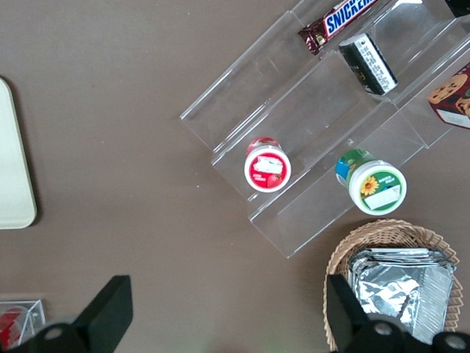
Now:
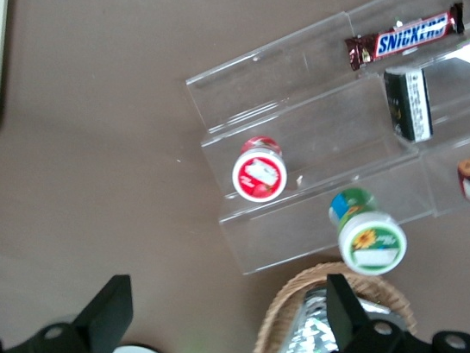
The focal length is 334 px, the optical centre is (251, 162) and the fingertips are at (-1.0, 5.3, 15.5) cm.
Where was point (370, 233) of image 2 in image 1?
[371, 179]
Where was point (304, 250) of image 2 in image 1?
[330, 218]
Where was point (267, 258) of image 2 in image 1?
[301, 237]
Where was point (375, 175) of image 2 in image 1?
[364, 134]
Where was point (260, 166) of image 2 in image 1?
[264, 161]
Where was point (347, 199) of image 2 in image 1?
[346, 161]
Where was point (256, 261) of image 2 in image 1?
[293, 242]
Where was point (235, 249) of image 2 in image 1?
[272, 240]
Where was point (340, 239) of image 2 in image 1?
[350, 194]
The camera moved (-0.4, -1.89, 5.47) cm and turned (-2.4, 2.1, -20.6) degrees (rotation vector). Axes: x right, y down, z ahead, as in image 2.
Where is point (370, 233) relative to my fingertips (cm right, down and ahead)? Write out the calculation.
Match in image 1: (371, 179)
Lens distortion: small
With the camera's turn undone = (371, 179) rotated by (2.4, -2.1, 20.6) degrees = (346, 203)
Shift in y = 203 - 233 = -30 px
Pixels from centre = 203 - 162 = 41 px
Depth = (focal length · move down - pixels from centre · move ahead) / shift = (334 · (-1.89) - 41 · 5.47) / (-30) = (-631.26 - 224.27) / (-30) = -855.53 / (-30) = 28.5 cm
Right of the camera = (x - centre x) · depth / focal length = (370 - 251) · 28.5 / 334 = 10.2 cm
Down from the camera = (y - centre y) · depth / focal length = (233 - 162) · 28.5 / 334 = 6.1 cm
From the fingertips = (right, down, depth) - fingertips = (10.2, 6.1, 28.5) - (-1.0, 5.3, 15.5) = (11.2, 0.8, 13.0) cm
If I closed now, would that point be between the fingertips? no
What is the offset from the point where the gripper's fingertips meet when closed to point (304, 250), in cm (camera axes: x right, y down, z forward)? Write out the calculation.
Match in image 1: (330, 218)
Lens distortion: small
With the camera's turn undone = (330, 218) rotated by (2.4, -2.1, 20.6) degrees = (295, 225)
Shift in y = 225 - 250 = -25 px
Pixels from centre = 225 - 162 = 63 px
Depth = (focal length · move down - pixels from centre · move ahead) / shift = (334 · (-1.89) - 63 · 5.47) / (-25) = (-631.26 - 344.61) / (-25) = -975.87 / (-25) = 39.0 cm
Right of the camera = (x - centre x) · depth / focal length = (304 - 251) · 39.0 / 334 = 6.2 cm
Down from the camera = (y - centre y) · depth / focal length = (250 - 162) · 39.0 / 334 = 10.3 cm
From the fingertips = (right, down, depth) - fingertips = (6.2, 10.3, 39.0) - (-1.0, 5.3, 15.5) = (7.2, 5.0, 23.5) cm
If I closed now, would that point be between the fingertips? no
